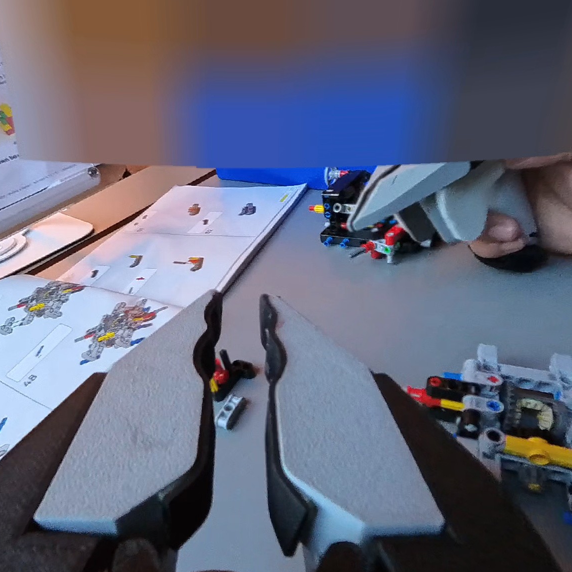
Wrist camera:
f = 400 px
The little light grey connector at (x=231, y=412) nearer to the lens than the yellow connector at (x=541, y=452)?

no

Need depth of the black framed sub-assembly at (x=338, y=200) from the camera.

36.7 centimetres

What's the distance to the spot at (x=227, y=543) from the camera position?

16.5 centimetres

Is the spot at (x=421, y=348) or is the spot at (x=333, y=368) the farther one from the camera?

the spot at (x=421, y=348)

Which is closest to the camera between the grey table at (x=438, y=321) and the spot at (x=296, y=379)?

the spot at (x=296, y=379)

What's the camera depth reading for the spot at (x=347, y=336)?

27.4 centimetres

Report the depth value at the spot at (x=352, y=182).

37.7 centimetres

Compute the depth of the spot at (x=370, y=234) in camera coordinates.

35.4 centimetres

